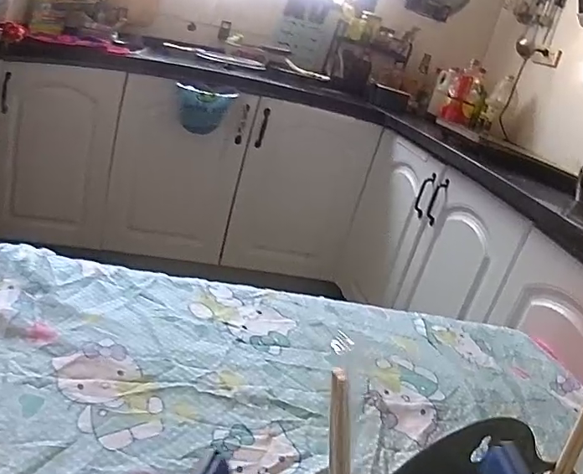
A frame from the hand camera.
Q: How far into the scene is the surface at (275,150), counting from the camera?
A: 162.4 centimetres
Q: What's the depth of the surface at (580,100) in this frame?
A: 153.3 centimetres
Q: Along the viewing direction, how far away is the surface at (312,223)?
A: 175.4 centimetres
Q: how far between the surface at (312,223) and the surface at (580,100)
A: 102.1 centimetres
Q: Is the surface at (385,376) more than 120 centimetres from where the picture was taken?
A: no
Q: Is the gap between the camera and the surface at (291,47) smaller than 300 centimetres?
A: yes
